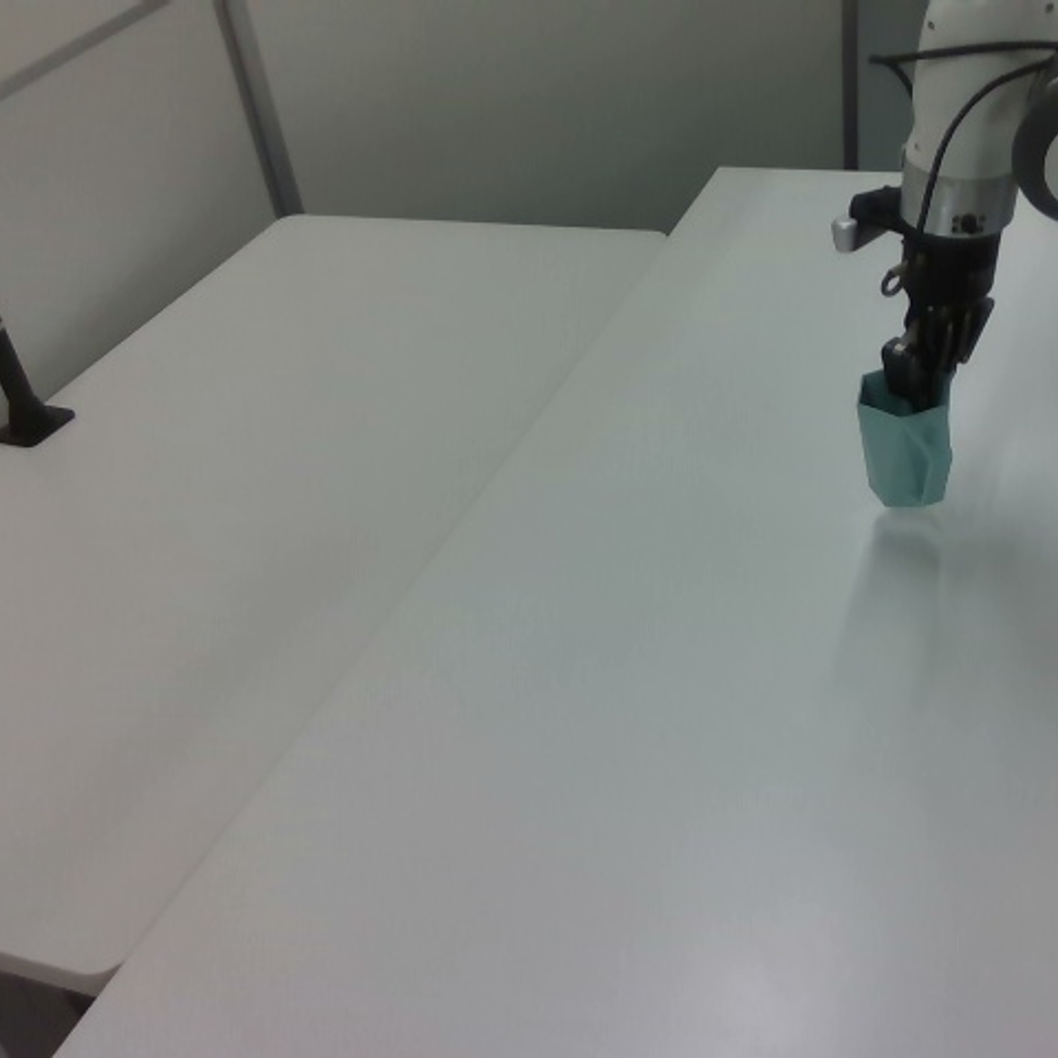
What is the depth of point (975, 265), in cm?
104.2
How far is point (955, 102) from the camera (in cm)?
95.5
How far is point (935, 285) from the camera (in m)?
1.054
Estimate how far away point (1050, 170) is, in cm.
88.2
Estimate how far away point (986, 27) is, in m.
0.921
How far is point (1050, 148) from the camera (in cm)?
87.6
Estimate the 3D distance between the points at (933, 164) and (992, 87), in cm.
7.1
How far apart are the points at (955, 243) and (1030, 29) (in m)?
0.168
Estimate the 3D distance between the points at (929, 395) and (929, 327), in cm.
8.1
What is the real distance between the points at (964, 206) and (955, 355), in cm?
16.5
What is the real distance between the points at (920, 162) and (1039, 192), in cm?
12.6
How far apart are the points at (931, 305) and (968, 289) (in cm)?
3.2
